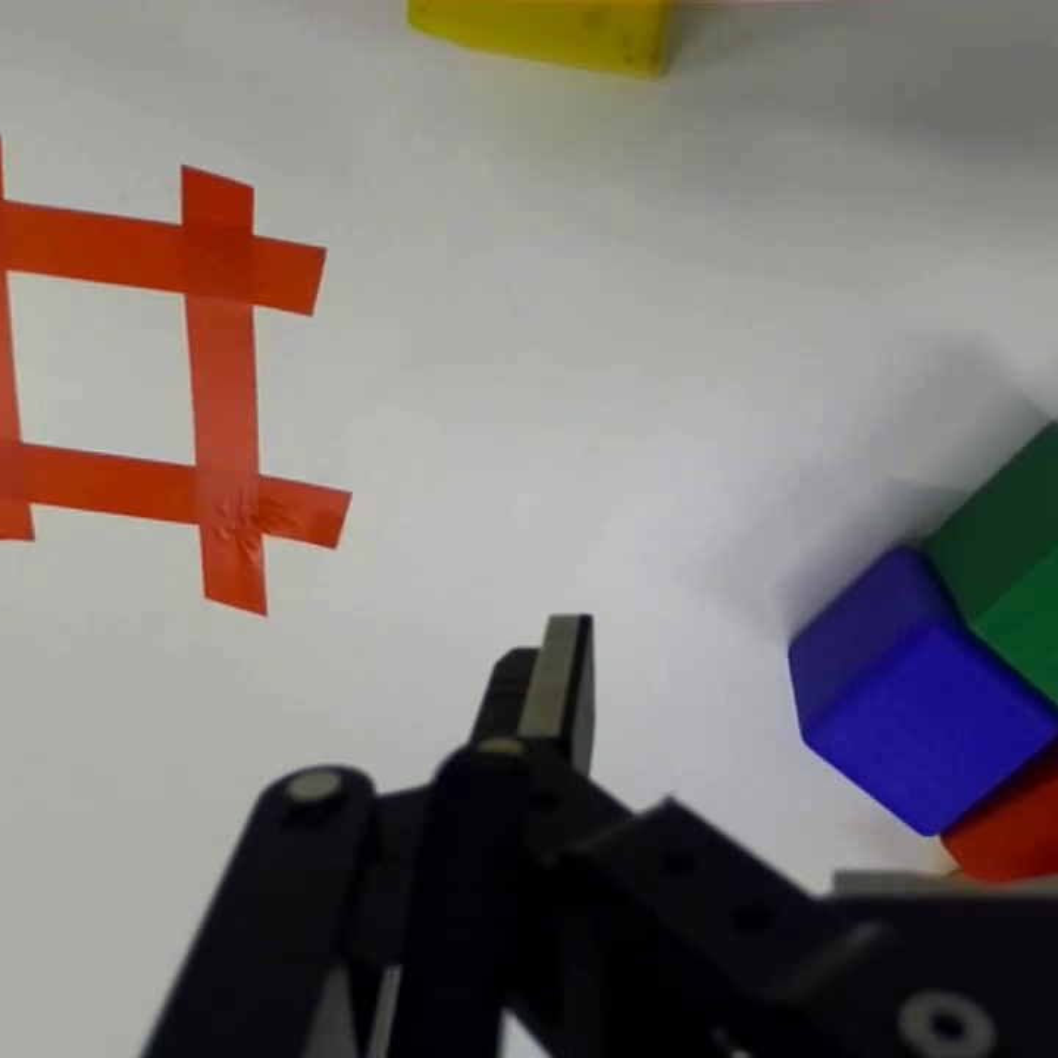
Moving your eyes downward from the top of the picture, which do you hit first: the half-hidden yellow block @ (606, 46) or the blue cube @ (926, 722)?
the half-hidden yellow block
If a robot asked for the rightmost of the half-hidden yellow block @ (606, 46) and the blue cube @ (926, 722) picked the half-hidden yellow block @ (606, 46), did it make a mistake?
yes
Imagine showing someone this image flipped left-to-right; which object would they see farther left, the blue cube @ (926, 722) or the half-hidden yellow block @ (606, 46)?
the blue cube
